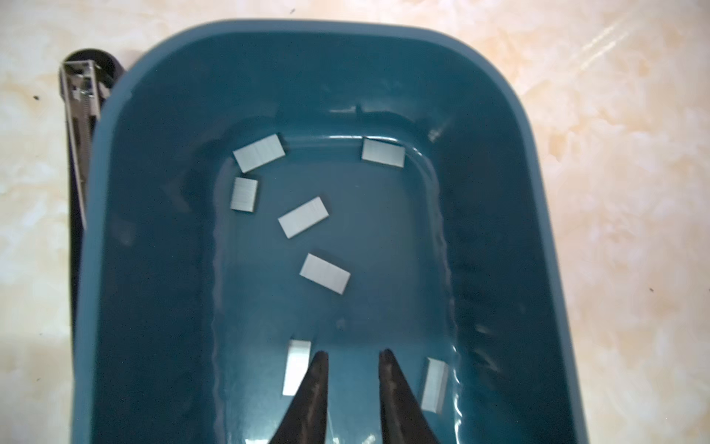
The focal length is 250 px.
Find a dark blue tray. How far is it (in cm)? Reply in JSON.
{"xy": [499, 192], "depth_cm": 12.0}
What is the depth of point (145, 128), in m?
0.095
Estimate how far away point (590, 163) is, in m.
0.187
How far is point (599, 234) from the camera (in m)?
0.179
